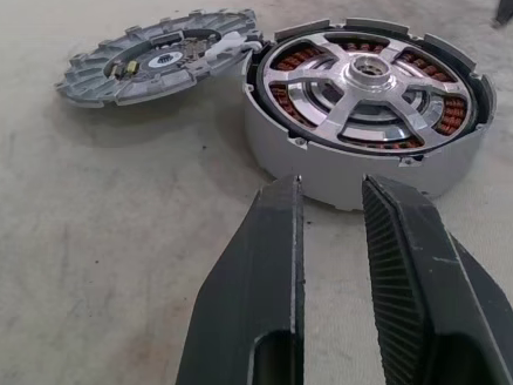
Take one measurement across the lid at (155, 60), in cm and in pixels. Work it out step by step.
True size ≈ 8.6 cm
Opposite edges: (56, 89), (260, 30)
Size in the image = √((260 − 56)² + (89 − 30)²) = 212 px
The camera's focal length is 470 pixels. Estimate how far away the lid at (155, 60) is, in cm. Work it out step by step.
Distance = focal length × true size ÷ size in the image = 470 × 8.6 ÷ 212 = 19.1 cm
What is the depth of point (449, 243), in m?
0.070
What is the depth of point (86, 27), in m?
0.242
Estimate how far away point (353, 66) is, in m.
0.172
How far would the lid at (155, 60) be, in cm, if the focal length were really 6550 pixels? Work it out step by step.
Distance = focal length × true size ÷ size in the image = 6550 × 8.6 ÷ 212 = 265.7 cm
